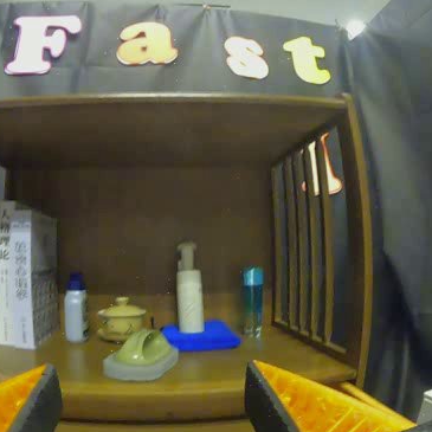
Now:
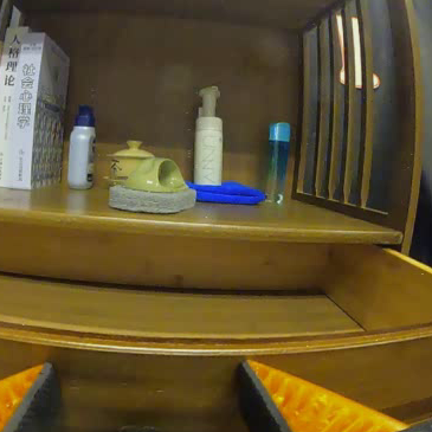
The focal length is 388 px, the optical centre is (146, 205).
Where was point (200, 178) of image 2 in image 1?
[184, 326]
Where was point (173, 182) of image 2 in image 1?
[156, 352]
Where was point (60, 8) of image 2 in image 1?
[43, 166]
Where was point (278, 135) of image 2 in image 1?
[252, 280]
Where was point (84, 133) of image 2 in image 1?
[76, 296]
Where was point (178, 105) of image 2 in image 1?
[161, 247]
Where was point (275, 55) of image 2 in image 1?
[247, 189]
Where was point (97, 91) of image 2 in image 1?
[85, 243]
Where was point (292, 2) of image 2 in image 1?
[257, 147]
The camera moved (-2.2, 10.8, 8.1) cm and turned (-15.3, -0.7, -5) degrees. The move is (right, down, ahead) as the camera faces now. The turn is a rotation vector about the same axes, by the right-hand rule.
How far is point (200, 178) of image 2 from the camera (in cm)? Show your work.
Match in image 1: (184, 326)
Lens distortion: too large to triangulate
Depth by eye ≈ 59.5 cm
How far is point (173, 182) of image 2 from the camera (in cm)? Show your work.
Match in image 1: (156, 352)
Lens distortion: too large to triangulate
Depth by eye ≈ 43.5 cm
